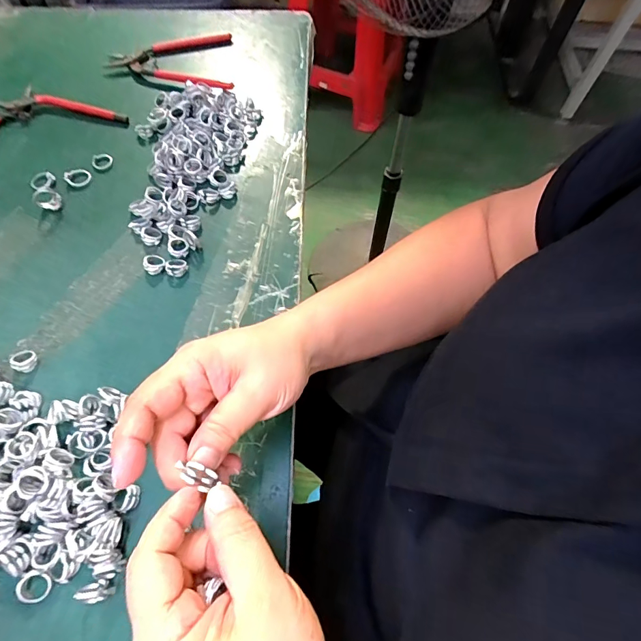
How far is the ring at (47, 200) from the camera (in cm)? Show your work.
Edges: (32, 198), (62, 199)
Physical size across the view ≈ 2.7 cm
Apparent size = sqrt((62 - 32)^2 + (199 - 198)^2) = 30 px
Focal length ≈ 410 px
Depth = focal length * physical size / apparent size = 410 * 2.7 / 30 = 36.9 cm
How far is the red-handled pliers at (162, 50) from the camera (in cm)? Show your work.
Edges: (106, 67), (231, 36)
Physical size across the view ≈ 15.1 cm
Apparent size = sqrt((231 - 106)^2 + (67 - 36)^2) = 129 px
Depth = focal length * physical size / apparent size = 410 * 15.1 / 129 = 48.0 cm
